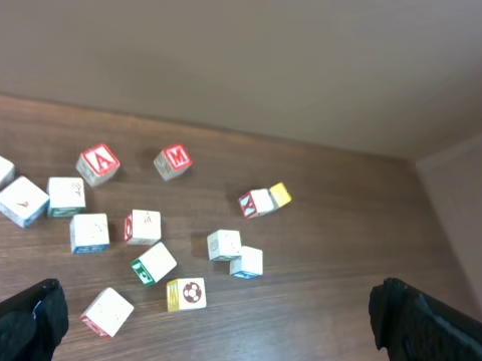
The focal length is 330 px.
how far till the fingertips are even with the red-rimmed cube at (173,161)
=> 291 millimeters
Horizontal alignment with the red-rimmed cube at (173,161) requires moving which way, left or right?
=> left
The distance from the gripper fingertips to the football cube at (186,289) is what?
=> 251 millimeters
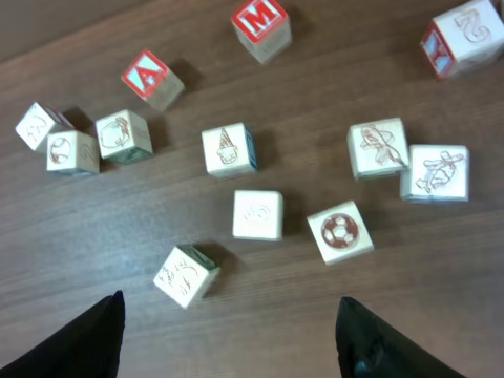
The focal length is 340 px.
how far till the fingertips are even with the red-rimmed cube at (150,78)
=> 193 millimeters
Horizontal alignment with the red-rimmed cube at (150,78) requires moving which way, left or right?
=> left
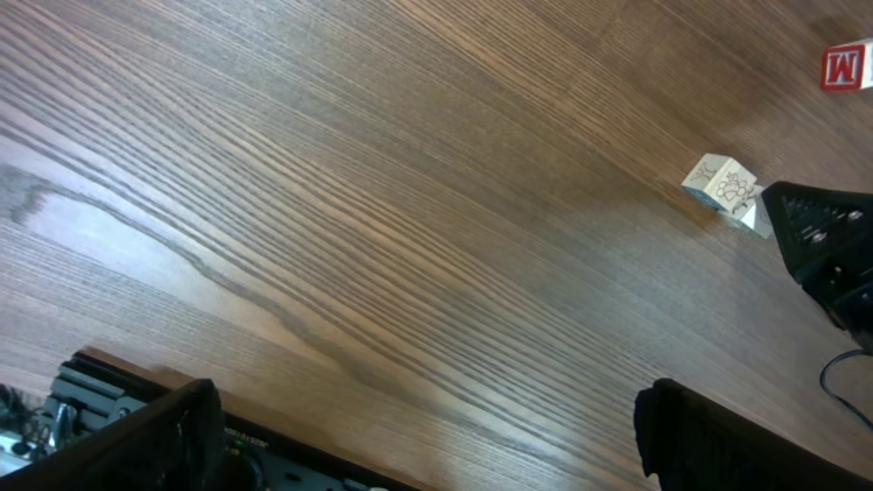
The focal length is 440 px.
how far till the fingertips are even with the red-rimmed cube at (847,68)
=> 270 millimeters
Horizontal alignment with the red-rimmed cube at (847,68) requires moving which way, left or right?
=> right
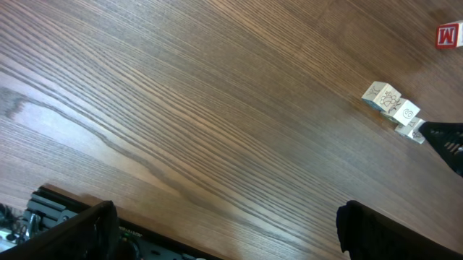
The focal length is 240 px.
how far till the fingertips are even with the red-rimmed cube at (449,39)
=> 268 millimeters
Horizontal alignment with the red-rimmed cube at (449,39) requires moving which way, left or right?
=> right
